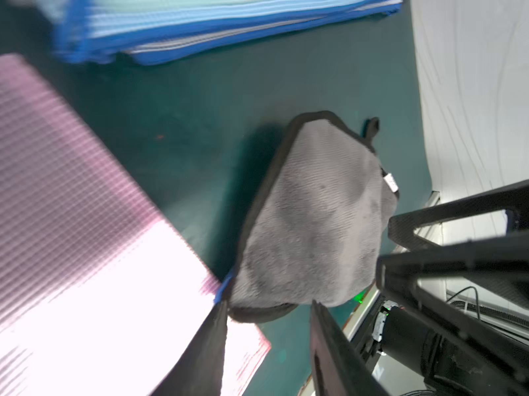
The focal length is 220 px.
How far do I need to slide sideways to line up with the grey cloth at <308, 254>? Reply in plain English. Compared with the fingertips, the grey cloth at <308, 254> sits off to the side by 2.7cm right.
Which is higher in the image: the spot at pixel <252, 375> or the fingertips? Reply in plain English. In the image, the fingertips appear higher than the spot at pixel <252, 375>.
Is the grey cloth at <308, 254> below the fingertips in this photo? No.
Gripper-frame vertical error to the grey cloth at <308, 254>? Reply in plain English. The up/down offset of the grey cloth at <308, 254> from the tool axis, in the end effector's frame, is 2.5cm down.
